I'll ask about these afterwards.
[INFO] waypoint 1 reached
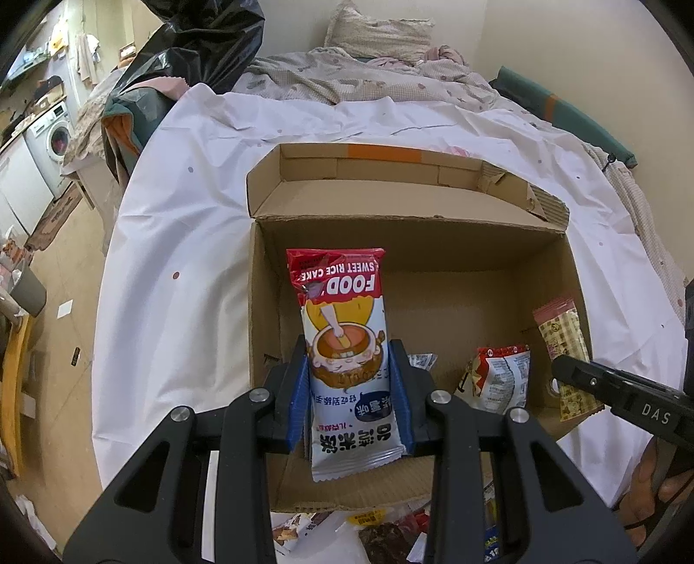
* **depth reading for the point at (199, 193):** 334 mm
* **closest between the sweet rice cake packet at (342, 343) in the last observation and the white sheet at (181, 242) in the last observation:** the sweet rice cake packet
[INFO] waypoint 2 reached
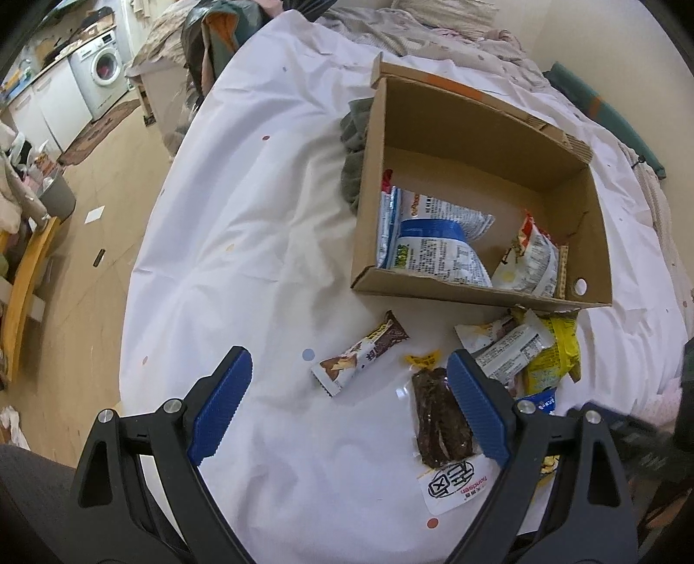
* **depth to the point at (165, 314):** 214 mm
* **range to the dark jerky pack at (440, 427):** 187 mm
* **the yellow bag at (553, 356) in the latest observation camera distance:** 192 mm
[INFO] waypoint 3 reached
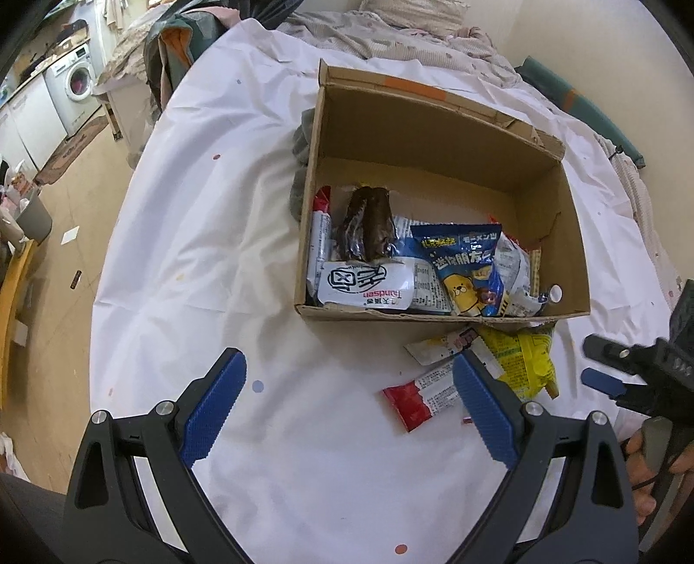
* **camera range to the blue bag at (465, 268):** 198 mm
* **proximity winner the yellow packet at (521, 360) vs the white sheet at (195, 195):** the yellow packet
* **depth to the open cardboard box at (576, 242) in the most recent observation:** 208 mm
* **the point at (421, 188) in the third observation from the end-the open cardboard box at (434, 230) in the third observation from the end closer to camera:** the open cardboard box at (434, 230) in the third observation from the end
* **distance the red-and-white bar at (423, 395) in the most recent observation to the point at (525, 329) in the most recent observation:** 112 mm
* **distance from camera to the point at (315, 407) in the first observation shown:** 101 mm
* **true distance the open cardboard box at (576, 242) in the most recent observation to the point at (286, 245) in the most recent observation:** 312 mm
